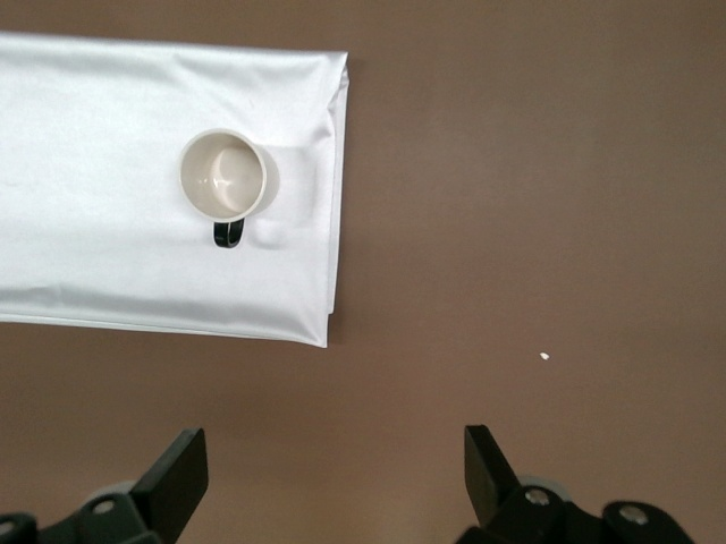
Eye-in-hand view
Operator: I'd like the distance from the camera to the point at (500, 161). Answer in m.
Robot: ~0.523 meters
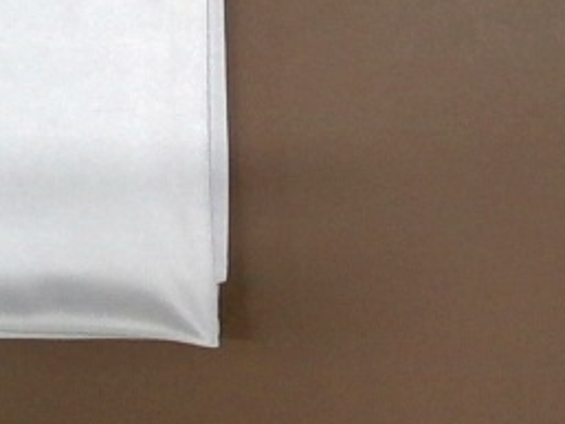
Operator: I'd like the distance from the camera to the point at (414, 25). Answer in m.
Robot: ~0.539 meters
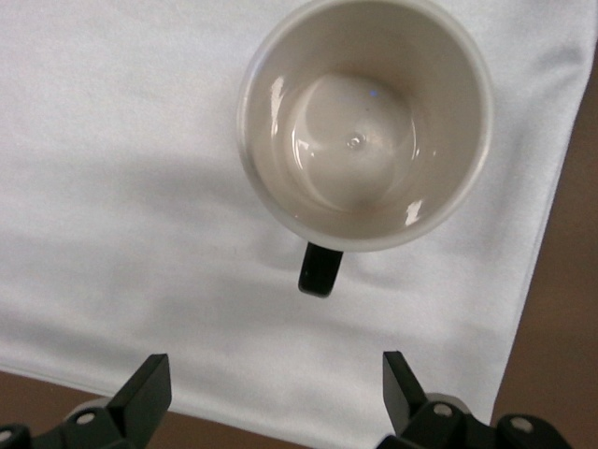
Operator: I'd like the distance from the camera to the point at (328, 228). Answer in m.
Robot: ~0.161 meters
